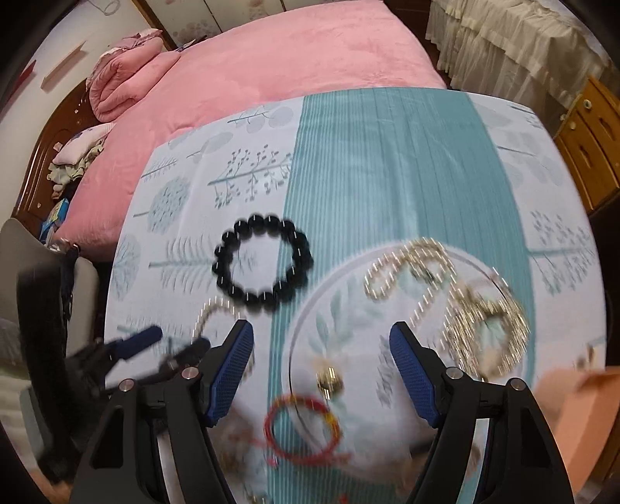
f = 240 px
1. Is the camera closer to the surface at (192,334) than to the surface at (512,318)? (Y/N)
N
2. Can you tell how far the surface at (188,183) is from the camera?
About 0.261 m
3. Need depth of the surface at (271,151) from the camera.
About 0.242 m
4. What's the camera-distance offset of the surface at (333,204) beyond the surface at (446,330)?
About 0.048 m
